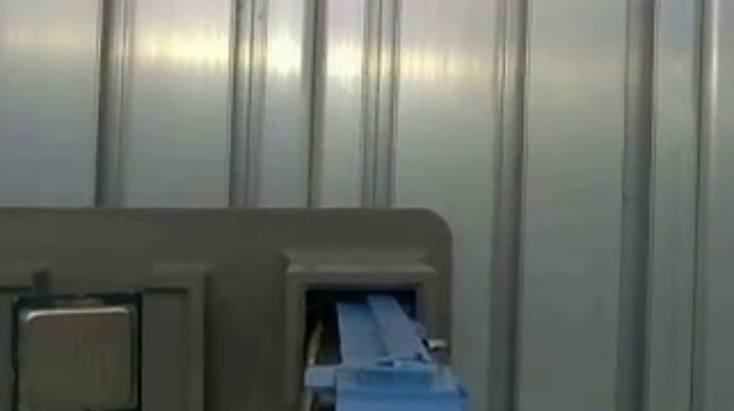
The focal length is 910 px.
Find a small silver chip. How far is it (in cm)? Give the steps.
Position in the image: (76, 343)
Endpoints: (17, 361), (136, 361)
Apparent size = 136 - 17 = 119 px
Actual size ≈ 3.2 cm
Depth = focal length * actual size / apparent size = 910 * 3.2 / 119 = 24.5 cm
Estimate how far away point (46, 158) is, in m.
0.272
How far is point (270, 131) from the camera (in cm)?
27.4
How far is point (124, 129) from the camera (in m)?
0.274
